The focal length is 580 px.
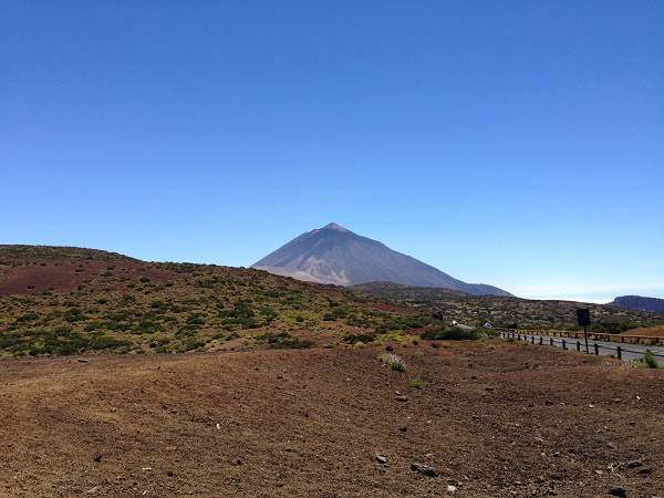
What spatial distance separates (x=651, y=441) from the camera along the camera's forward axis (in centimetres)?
1341

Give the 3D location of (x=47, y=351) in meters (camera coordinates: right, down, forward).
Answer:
(-14.31, 5.14, 29.05)

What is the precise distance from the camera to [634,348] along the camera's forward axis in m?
38.3

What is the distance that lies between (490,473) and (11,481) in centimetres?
887

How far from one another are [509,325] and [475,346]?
47532 mm

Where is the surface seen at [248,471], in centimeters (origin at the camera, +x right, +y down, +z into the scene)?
(-154, 412, 1067)

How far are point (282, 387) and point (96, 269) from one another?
181ft

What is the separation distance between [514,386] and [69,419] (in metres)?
15.3

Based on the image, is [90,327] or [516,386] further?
[90,327]

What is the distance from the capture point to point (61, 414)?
38.7 feet

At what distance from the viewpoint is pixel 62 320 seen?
1652 inches

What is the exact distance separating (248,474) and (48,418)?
428 centimetres

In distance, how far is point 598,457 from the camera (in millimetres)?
12797

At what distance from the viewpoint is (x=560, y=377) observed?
2180 cm

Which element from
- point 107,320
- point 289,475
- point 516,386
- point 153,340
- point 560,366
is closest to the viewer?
point 289,475

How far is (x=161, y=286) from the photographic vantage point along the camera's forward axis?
5862 centimetres

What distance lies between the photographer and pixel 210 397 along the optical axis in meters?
14.9

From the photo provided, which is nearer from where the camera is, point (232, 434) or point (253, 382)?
point (232, 434)

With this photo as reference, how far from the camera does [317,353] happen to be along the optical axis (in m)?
23.8

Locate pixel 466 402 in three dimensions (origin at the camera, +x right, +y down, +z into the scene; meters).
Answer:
(4.43, 5.05, 19.05)

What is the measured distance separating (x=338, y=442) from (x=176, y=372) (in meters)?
5.58

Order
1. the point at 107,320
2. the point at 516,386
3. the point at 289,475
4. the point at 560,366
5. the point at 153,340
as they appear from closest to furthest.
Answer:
the point at 289,475 → the point at 516,386 → the point at 560,366 → the point at 153,340 → the point at 107,320

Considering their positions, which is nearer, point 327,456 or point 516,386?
point 327,456
